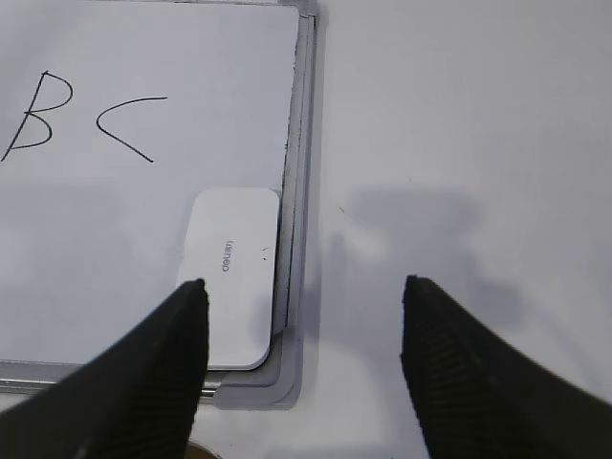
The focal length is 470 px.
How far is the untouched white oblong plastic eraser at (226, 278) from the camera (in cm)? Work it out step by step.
Actual size ≈ 6.1 cm
Edge pixels: (179, 275), (272, 281)
Size in the image = √((272 − 179)² + (281 − 275)²) = 93 px
Distance = focal length × actual size ÷ size in the image = 470 × 6.1 ÷ 93 = 30.8 cm
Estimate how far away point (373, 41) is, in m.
0.51
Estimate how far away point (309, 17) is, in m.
0.52
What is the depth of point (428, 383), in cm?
10.0
